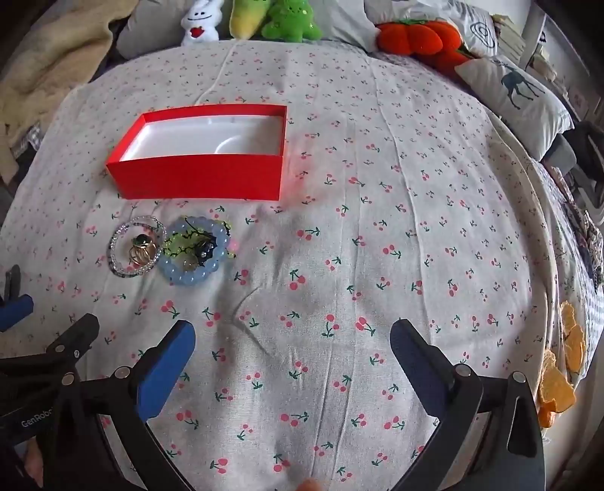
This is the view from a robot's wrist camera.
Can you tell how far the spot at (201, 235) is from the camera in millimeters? Approximately 215 millimeters.
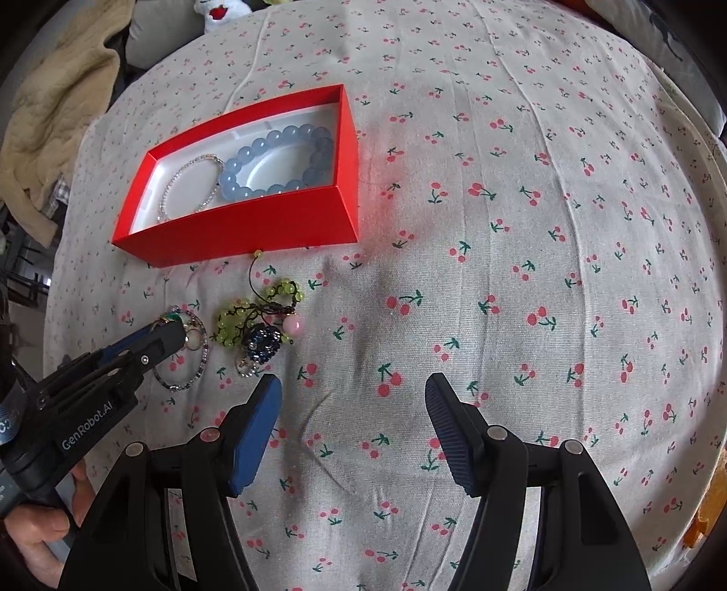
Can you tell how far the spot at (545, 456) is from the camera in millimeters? Approximately 62 millimeters.
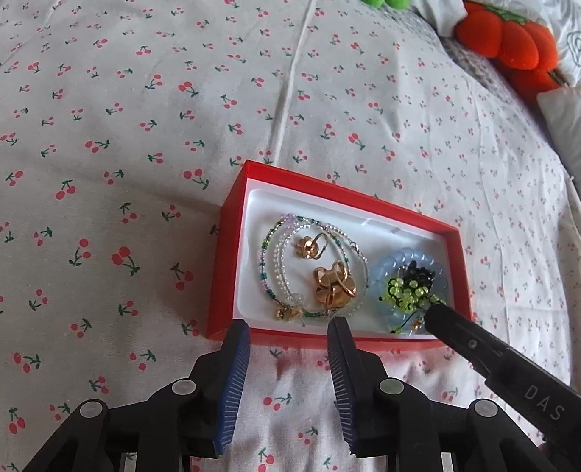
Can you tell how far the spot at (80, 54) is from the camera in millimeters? Approximately 216 millimeters.
